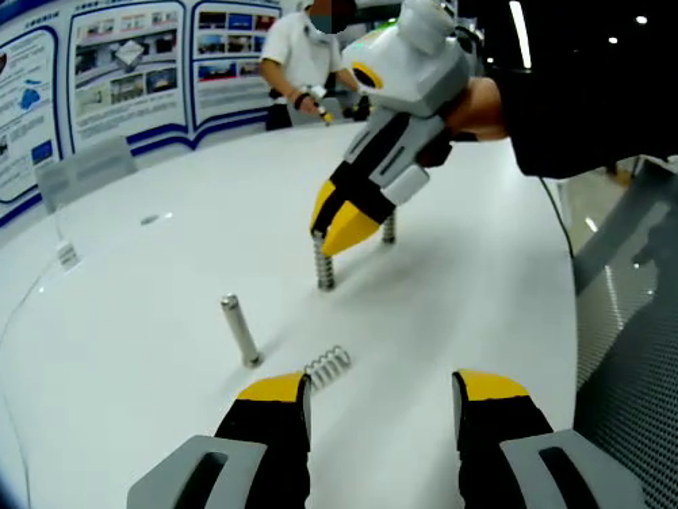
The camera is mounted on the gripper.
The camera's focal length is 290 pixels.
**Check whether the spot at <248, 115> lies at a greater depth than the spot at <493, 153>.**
yes

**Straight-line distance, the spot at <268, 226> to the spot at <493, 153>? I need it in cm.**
Straight line: 76.9 cm.

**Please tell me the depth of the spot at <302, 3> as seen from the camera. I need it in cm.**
Estimated at 210.1 cm.

